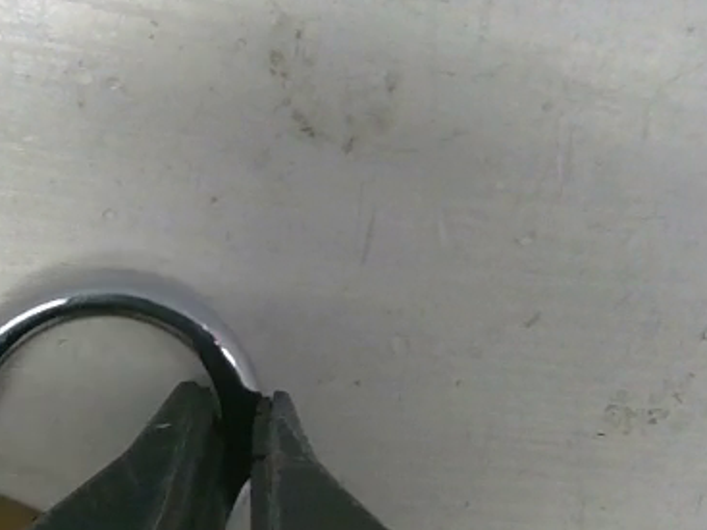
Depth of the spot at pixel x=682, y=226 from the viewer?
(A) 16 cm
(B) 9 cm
A

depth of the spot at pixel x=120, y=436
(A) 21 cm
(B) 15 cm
B

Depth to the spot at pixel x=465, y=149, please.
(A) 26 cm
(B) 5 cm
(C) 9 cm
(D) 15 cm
D

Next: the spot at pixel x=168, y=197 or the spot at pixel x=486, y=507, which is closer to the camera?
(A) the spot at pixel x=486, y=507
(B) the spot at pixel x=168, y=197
B

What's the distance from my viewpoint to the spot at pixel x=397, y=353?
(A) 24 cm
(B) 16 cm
B

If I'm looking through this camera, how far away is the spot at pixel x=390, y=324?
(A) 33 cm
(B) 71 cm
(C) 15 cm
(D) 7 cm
C

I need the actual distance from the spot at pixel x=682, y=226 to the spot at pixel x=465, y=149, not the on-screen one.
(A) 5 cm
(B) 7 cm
A

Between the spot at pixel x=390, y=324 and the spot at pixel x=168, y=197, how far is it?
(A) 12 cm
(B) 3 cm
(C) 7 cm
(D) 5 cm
D

